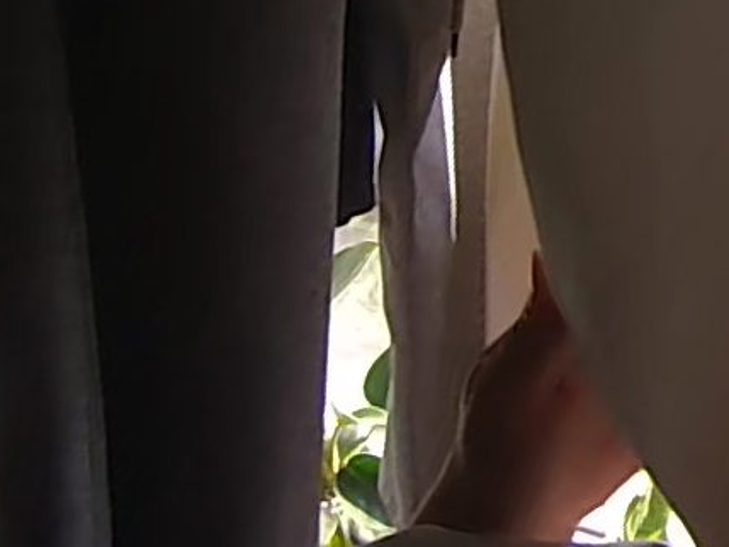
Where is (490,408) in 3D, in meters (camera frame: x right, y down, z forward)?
(0.044, 0.047, 0.341)

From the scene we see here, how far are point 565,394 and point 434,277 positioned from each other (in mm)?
282

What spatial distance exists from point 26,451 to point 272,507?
140 millimetres

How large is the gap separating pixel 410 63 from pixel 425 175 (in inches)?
4.55

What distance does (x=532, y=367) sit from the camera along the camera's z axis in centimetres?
33.3

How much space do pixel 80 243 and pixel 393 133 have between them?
0.893ft

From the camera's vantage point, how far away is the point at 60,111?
26.1 centimetres

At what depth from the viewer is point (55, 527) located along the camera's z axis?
0.284 meters

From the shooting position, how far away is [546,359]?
332 mm

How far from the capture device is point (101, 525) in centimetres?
30.6

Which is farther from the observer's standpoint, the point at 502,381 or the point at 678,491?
the point at 502,381

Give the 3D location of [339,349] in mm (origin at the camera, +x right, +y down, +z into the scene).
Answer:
(-27, 82, 1068)

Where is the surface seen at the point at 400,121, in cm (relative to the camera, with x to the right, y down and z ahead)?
(1.9, -8.0, 51.9)

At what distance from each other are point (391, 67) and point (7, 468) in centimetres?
29.0

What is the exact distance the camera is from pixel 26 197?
25.8 centimetres

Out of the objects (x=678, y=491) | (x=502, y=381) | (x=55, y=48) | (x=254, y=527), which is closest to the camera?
(x=678, y=491)

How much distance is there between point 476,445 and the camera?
13.70 inches

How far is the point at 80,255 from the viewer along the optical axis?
27.5cm

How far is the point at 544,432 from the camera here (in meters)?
0.346

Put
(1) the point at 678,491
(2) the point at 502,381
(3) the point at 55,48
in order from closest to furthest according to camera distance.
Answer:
(1) the point at 678,491
(3) the point at 55,48
(2) the point at 502,381

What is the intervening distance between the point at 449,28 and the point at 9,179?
305 millimetres

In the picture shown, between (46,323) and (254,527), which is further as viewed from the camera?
(254,527)
